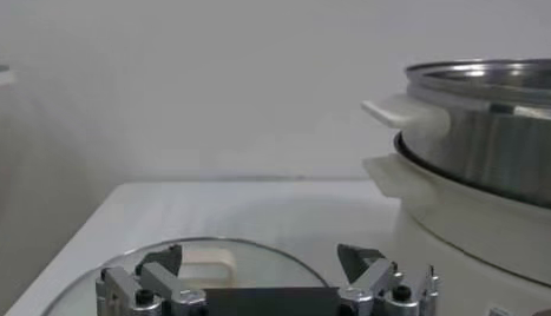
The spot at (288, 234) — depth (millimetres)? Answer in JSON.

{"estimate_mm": 524}

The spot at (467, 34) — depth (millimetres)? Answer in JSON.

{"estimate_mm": 650}

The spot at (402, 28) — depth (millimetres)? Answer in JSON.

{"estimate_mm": 641}

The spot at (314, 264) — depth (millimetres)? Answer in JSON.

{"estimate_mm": 459}

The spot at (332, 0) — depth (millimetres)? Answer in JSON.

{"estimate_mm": 622}

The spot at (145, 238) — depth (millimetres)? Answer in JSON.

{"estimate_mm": 503}

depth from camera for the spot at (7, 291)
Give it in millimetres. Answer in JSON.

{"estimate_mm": 759}

